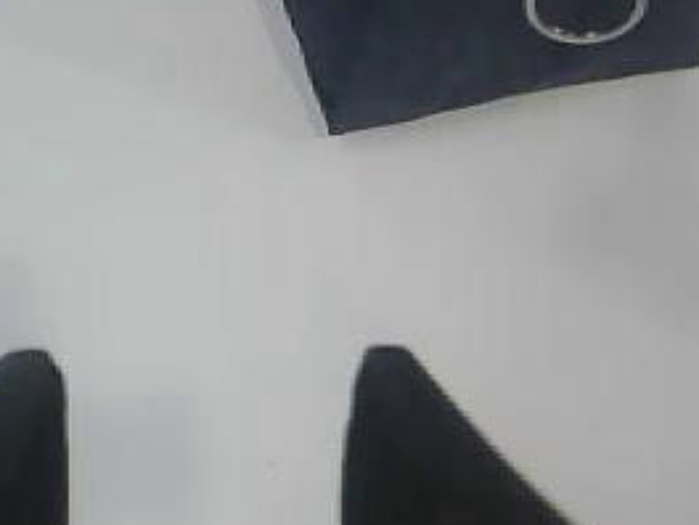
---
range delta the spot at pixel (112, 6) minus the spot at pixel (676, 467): 9.2 centimeters.
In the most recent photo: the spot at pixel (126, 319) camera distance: 40.6 centimeters.
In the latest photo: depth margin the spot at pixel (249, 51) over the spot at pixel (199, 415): 6.4 centimeters.
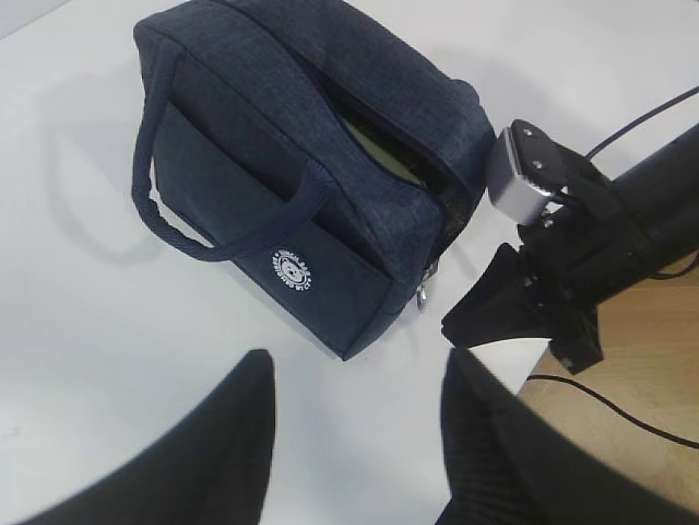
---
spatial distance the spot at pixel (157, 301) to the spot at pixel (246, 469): 36.0 centimeters.
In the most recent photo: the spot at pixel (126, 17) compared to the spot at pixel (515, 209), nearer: The spot at pixel (515, 209).
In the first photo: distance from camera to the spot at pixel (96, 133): 44.1 centimeters.
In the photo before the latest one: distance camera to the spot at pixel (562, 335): 39.6 centimeters.
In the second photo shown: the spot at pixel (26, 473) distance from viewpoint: 36.2 centimeters.
